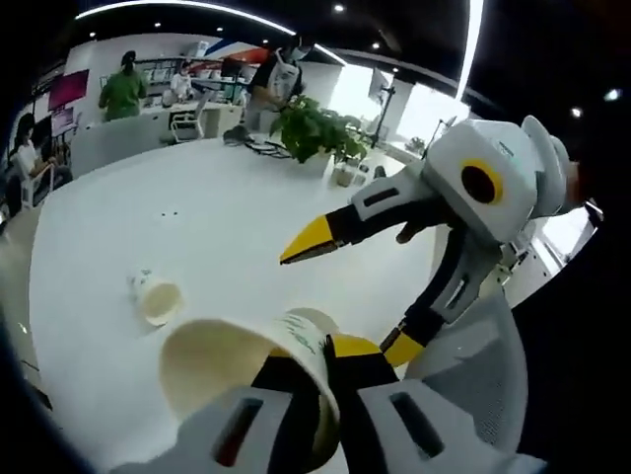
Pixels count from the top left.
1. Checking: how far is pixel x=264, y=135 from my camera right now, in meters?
about 1.176 meters
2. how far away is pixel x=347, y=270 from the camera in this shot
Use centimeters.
about 44.8 centimeters
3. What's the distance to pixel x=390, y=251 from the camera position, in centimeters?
about 55.1 centimeters
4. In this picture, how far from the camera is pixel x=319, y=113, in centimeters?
about 67.4 centimeters
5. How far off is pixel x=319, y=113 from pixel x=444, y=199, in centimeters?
about 70.4 centimeters
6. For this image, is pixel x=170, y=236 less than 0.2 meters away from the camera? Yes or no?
no
